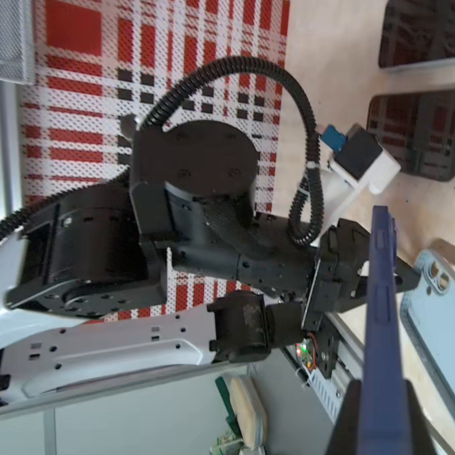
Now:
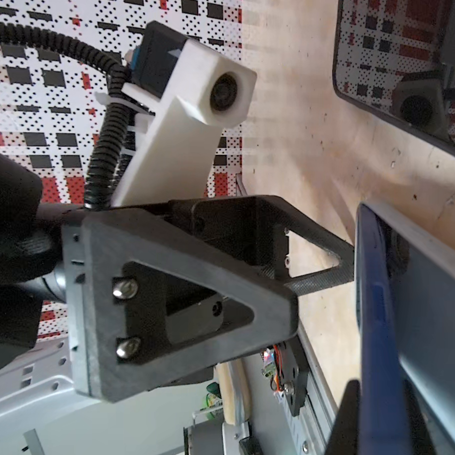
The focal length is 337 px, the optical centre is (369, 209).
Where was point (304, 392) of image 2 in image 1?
[335, 357]
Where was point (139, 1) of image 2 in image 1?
[210, 111]
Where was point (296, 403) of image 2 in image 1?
[329, 367]
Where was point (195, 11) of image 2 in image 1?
[245, 117]
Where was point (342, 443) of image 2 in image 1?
on the gripper
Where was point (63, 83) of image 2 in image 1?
hidden
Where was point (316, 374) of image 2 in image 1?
[347, 336]
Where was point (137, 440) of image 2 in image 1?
out of view
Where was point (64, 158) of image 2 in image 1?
hidden
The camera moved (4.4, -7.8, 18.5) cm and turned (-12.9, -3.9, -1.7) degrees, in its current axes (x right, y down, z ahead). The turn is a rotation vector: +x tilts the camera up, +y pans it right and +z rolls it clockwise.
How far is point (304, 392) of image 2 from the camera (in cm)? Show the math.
Match in image 1: (335, 357)
Lens distortion: small, but non-square pixels can throw off triangulation
Depth: about 31.5 cm
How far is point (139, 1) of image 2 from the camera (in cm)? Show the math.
Match in image 1: (210, 111)
Lens distortion: small, but non-square pixels can throw off triangulation
Depth: about 46.3 cm
